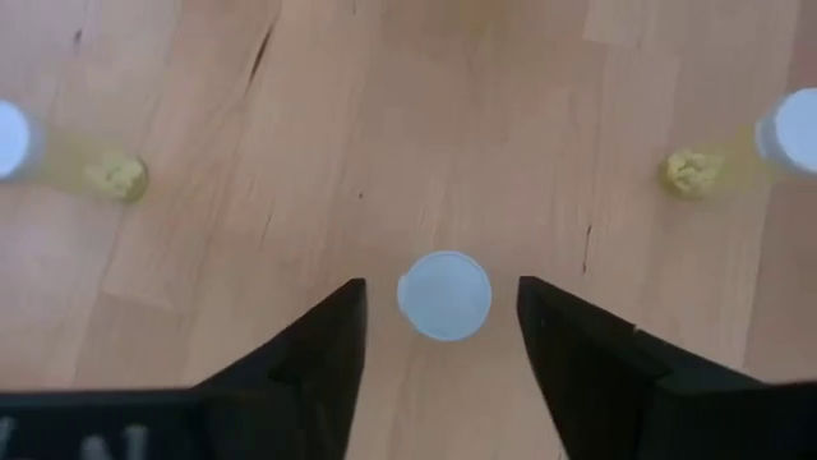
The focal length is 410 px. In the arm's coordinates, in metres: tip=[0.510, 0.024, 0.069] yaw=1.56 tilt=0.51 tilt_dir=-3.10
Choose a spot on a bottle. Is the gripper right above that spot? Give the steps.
Bottle: at (443, 294)
Where the gripper would land: (449, 301)
Gap right in the image ≈ -0.002 m
Gap up in the image ≈ 0.002 m
Image right, in the arm's axes = (cos(yaw), sin(yaw)) = (cos(1.56), sin(1.56)) = (0.011, 1.000)
Image up, in the arm's axes = (-sin(yaw), cos(yaw)) = (-1.000, 0.011)
Move = gap right × image right + gap up × image up = -0.002 × (0.011, 1.000) + 0.002 × (-1.000, 0.011) = (-0.002, -0.002) m
New position = tip + move = (0.510, 0.024) + (-0.002, -0.002) = (0.508, 0.022) m
Length of the move = √((-0.002)² + (-0.002)²) = 0.003 m
Lined up (within 0.02 m)? 0.003 < 0.02, so yes
